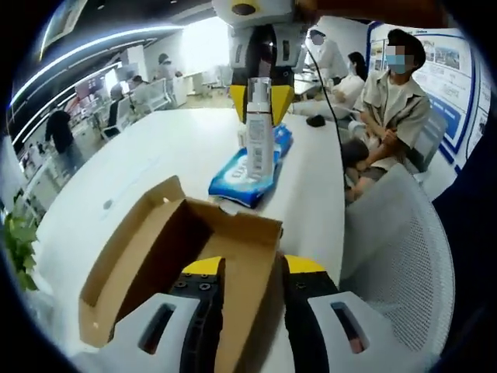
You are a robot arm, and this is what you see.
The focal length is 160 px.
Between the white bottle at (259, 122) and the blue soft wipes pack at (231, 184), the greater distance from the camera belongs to the blue soft wipes pack.
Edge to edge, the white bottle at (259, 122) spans 2.8 centimeters.
